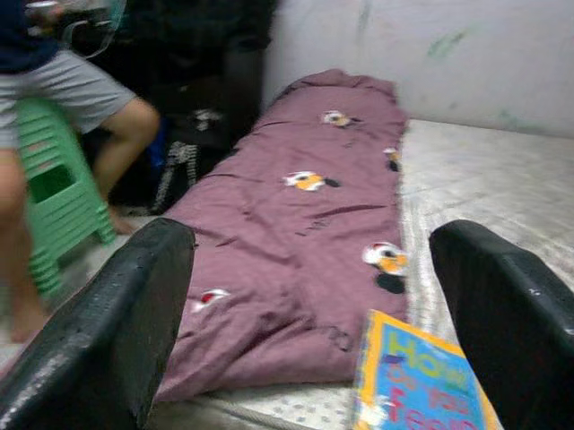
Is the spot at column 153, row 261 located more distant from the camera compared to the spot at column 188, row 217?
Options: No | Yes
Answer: No
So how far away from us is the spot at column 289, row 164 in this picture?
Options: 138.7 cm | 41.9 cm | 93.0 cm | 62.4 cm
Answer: 93.0 cm
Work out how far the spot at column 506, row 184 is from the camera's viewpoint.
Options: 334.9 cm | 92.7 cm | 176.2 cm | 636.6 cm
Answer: 92.7 cm
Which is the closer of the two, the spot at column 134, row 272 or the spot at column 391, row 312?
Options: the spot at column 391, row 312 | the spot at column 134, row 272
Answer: the spot at column 134, row 272
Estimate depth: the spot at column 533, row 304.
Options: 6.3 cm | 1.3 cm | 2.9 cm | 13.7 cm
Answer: 6.3 cm
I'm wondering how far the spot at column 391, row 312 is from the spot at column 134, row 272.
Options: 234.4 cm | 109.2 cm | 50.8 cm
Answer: 50.8 cm
